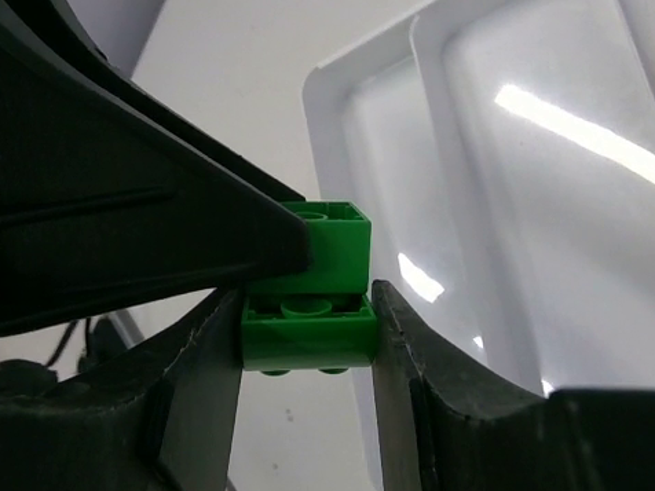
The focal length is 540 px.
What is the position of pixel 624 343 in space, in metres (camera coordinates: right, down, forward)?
(0.144, 0.047, 0.262)

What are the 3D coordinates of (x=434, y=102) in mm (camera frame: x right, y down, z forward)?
(62, -83, 309)

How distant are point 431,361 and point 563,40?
0.265 m

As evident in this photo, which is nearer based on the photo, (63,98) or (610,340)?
(63,98)

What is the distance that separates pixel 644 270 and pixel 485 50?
0.507ft

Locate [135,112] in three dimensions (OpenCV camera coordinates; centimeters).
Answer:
(-4.3, -3.0, 12.0)

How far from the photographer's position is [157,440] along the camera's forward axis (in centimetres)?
7.2

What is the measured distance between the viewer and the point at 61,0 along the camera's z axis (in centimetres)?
15.6

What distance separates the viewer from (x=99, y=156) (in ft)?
0.390

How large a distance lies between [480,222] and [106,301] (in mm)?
235

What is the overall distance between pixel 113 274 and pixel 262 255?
0.113 feet

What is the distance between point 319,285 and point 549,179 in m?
0.201

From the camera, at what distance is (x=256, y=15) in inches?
18.16

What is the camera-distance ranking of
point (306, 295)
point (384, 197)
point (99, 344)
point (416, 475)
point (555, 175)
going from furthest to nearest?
point (99, 344) → point (384, 197) → point (555, 175) → point (306, 295) → point (416, 475)

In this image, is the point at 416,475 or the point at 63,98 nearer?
the point at 416,475

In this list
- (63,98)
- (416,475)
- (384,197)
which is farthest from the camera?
(384,197)

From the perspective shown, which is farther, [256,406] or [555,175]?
[256,406]

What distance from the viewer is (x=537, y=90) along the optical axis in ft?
0.977

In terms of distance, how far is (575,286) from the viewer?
278 mm

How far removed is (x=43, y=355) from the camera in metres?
0.629

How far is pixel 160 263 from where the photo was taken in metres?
0.126

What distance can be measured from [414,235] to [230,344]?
0.773ft

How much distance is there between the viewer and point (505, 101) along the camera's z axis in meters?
0.309
